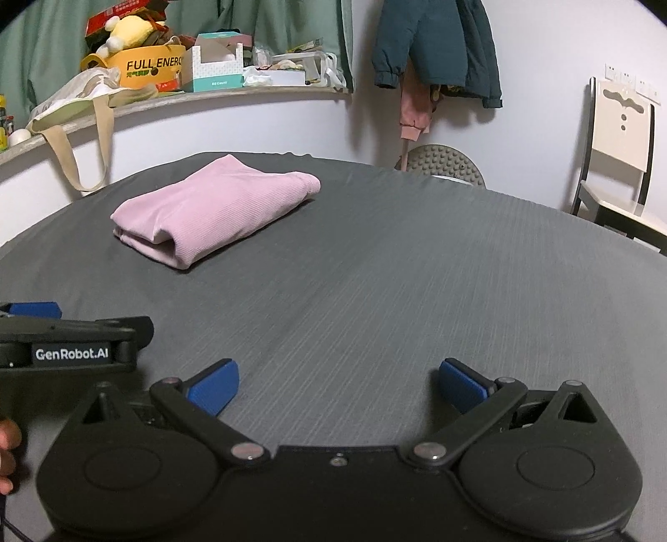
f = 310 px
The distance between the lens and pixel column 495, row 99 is 40.4 inches.
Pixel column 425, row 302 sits 7.7 inches from the camera.
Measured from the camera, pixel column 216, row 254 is 9.6 inches away.
